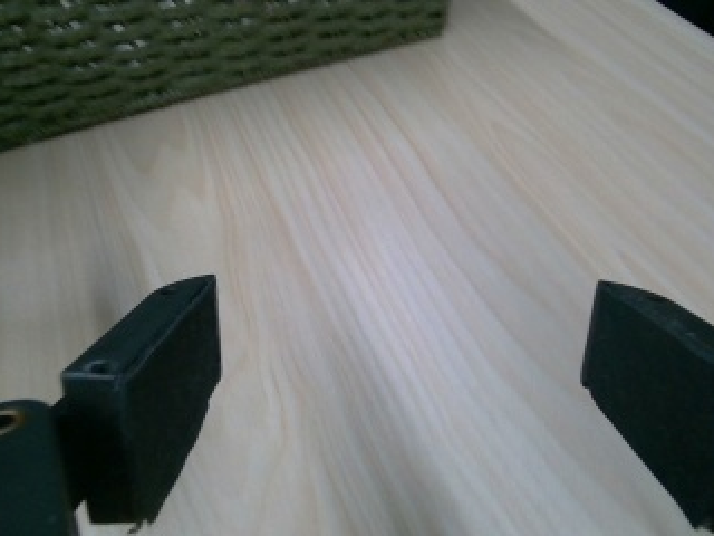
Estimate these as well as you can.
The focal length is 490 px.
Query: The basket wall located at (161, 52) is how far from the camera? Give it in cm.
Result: 25 centimetres
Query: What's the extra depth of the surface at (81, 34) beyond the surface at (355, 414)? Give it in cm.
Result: 5 centimetres
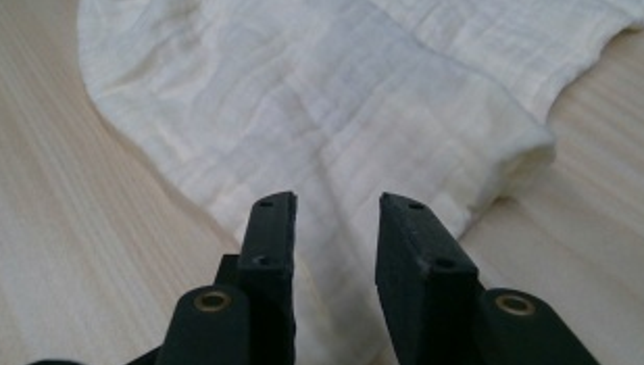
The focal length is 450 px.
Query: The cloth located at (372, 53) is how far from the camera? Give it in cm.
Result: 18 centimetres
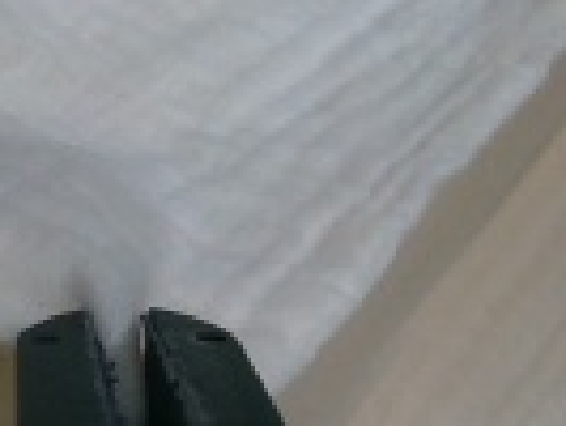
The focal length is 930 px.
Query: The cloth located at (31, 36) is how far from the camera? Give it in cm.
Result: 18 centimetres
